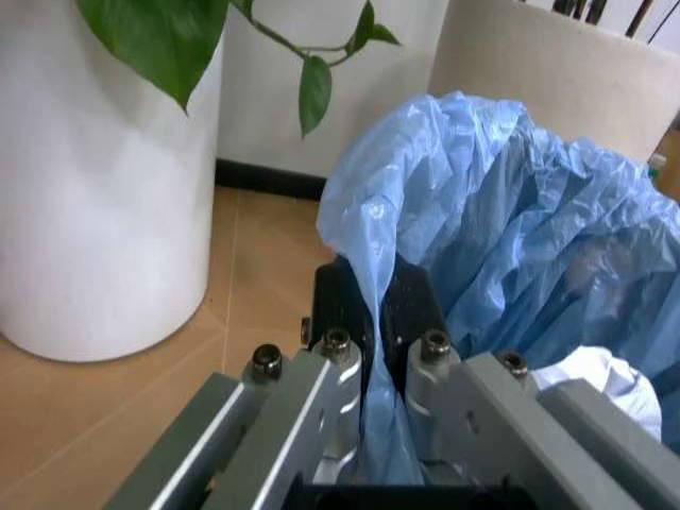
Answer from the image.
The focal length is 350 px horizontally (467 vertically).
How far away does point (55, 47) sit from the point where this was shot?
A) 9.0 inches
B) 13.9 inches
Answer:
B) 13.9 inches
How far into the scene is point (75, 279), counting from the camera?
A) 10.5 inches
B) 3.4 inches
C) 18.4 inches
D) 6.0 inches
Answer:
C) 18.4 inches
From the camera's point of view, is point (490, 120) more than 10 inches away?
A) No
B) Yes
Answer:
A) No
how much farther is point (181, 150) compared to point (515, 251)
A) 11.3 inches
B) 5.6 inches
C) 22.6 inches
D) 45.2 inches
Answer:
A) 11.3 inches
Can you tell me whether point (418, 160) or point (315, 139) is closer to the camera?
A) point (315, 139)
B) point (418, 160)
Answer:
B) point (418, 160)
Measure point (315, 139) to point (490, 120), straight line.
A) 17.8 inches
B) 33.4 inches
Answer:
B) 33.4 inches
Please give distance of point (515, 251) from point (55, 47).
A) 17.7 inches
B) 83.0 inches
C) 38.3 inches
D) 8.2 inches
Answer:
A) 17.7 inches
